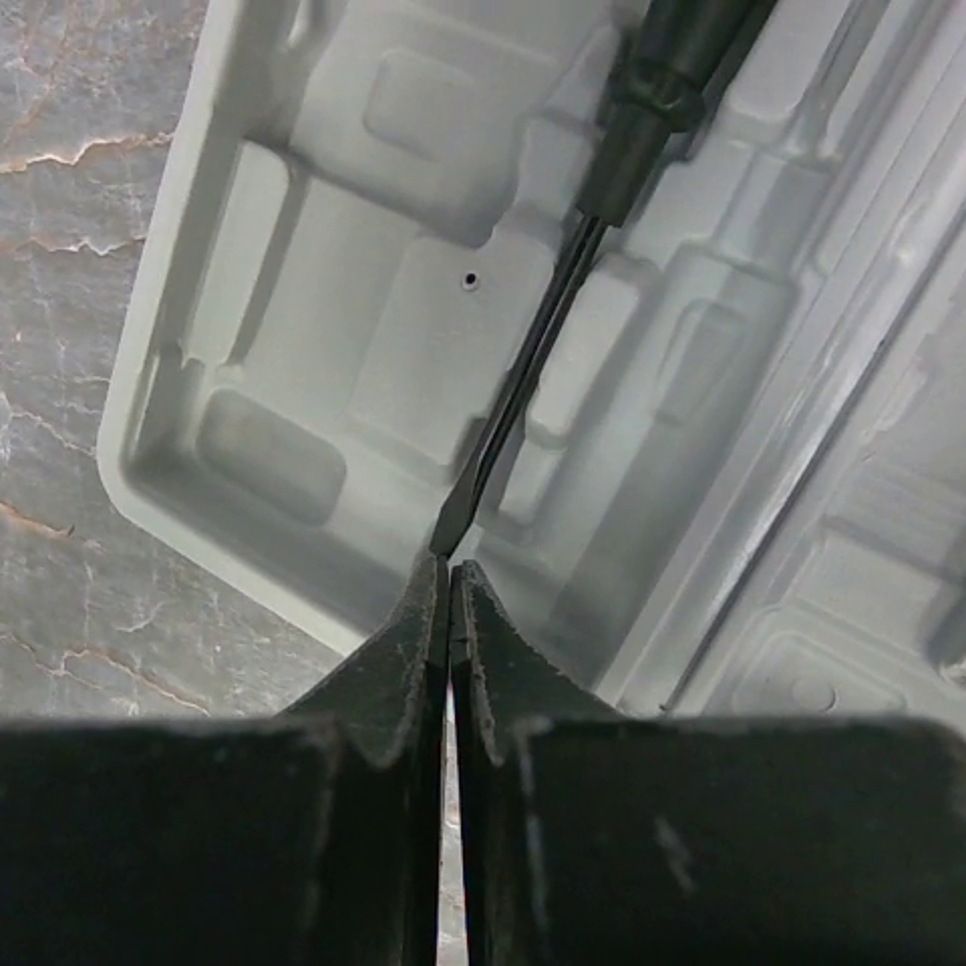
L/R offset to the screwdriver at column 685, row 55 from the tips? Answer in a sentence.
To line the gripper up with the screwdriver at column 685, row 55, it needs to move 3.7cm right.
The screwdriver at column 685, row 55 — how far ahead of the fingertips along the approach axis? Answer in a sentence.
Projected onto the approach axis, the distance from the fingertips to the screwdriver at column 685, row 55 comes to 4.5cm.
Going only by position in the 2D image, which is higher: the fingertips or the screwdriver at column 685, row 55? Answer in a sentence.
The screwdriver at column 685, row 55 is higher in the 2D image.
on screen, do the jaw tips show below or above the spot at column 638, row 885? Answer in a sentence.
The jaw tips appear above the spot at column 638, row 885 in the photo.
